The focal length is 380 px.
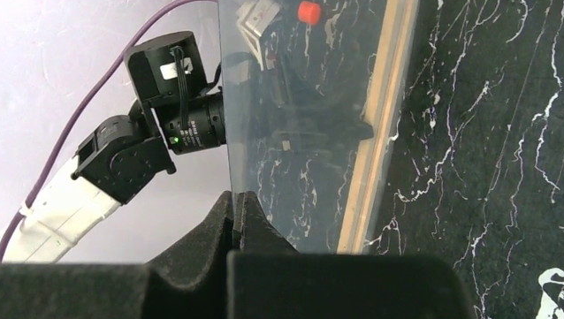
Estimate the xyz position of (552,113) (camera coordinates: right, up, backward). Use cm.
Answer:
(18.2, 3.1, -26.8)

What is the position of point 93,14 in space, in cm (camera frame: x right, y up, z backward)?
(-30.8, 23.6, -59.9)

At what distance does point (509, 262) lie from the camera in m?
0.299

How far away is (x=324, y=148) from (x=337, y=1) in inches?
6.09

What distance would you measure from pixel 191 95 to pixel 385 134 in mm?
202

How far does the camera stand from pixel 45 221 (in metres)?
0.349

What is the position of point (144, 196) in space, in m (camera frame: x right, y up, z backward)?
(-0.272, -0.074, -0.743)

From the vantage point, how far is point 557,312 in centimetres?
27.2

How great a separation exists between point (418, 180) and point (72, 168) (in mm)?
333

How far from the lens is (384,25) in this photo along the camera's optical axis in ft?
1.247

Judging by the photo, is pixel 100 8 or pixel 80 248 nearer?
pixel 100 8

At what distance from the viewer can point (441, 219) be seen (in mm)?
352

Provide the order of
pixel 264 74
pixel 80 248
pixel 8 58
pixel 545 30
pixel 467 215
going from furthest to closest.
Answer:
pixel 80 248
pixel 8 58
pixel 264 74
pixel 467 215
pixel 545 30

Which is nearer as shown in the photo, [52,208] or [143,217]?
[52,208]

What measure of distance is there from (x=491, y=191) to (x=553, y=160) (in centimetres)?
5.1

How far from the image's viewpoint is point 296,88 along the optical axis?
413 mm

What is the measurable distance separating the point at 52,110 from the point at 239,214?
637 mm

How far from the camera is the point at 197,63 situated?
0.361 metres

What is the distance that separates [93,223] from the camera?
0.367 metres

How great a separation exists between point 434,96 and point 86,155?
33.6 centimetres

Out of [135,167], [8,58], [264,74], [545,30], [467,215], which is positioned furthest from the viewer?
[8,58]

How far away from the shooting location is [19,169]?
2.054 feet

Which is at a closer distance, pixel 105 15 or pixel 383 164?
pixel 383 164
